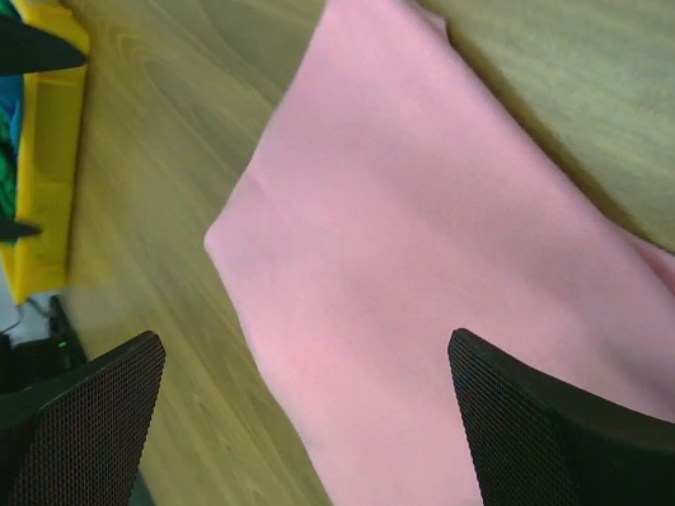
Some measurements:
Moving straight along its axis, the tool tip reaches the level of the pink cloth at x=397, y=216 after nine centimetres.
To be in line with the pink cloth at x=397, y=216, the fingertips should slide four centimetres right.
